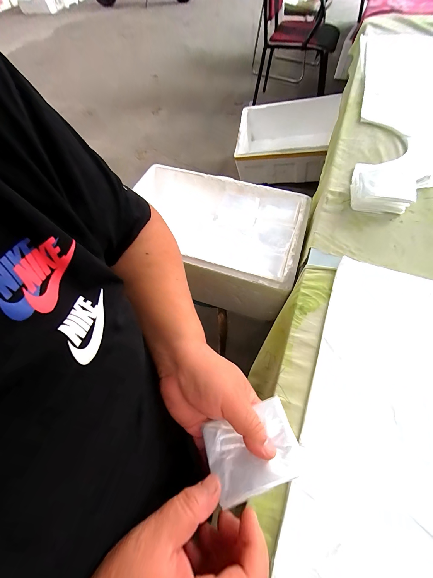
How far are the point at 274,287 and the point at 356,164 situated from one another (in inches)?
12.61

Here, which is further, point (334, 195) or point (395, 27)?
point (395, 27)

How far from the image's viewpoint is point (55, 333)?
0.473 feet

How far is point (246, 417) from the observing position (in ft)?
0.704

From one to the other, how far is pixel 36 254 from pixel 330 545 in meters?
0.341

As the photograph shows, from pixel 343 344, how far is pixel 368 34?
1072 mm

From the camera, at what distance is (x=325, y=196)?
0.466 meters

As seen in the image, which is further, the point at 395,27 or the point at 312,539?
the point at 395,27

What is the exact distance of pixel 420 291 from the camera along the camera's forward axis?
334mm

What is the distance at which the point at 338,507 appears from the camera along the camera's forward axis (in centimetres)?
23.4

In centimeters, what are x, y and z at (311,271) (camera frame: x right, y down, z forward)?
(15.0, -2.8, 38.0)

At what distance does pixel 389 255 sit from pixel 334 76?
8.570ft

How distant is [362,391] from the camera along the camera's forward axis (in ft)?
0.932

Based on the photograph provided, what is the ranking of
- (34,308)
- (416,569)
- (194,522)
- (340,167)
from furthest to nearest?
(340,167)
(416,569)
(194,522)
(34,308)

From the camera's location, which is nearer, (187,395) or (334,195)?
(187,395)

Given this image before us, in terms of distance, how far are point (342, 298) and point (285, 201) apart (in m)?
0.303

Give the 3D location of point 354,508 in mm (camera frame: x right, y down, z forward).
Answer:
(134, 212, 234)

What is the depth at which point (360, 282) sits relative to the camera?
1.160 feet

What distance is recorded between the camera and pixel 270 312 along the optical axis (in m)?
0.512

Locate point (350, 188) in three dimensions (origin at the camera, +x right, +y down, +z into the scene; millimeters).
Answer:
(254, -190, 456)

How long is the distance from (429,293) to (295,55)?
250.4cm

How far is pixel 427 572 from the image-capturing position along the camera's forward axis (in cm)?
20.9

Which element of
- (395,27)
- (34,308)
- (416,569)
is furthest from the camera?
(395,27)
